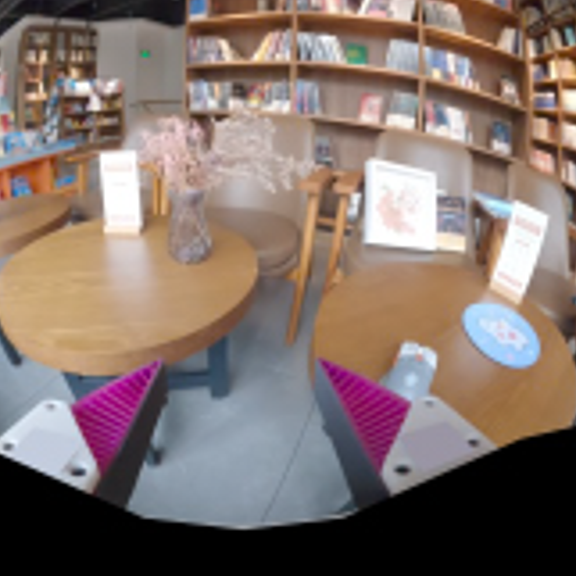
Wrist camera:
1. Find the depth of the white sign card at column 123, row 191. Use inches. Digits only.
26.3
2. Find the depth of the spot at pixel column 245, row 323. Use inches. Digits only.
52.1
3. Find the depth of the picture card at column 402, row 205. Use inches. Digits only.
40.3
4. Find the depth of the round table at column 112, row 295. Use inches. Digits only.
19.3
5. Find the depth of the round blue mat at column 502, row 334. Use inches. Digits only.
19.4
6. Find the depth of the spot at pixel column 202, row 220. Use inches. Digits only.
23.6
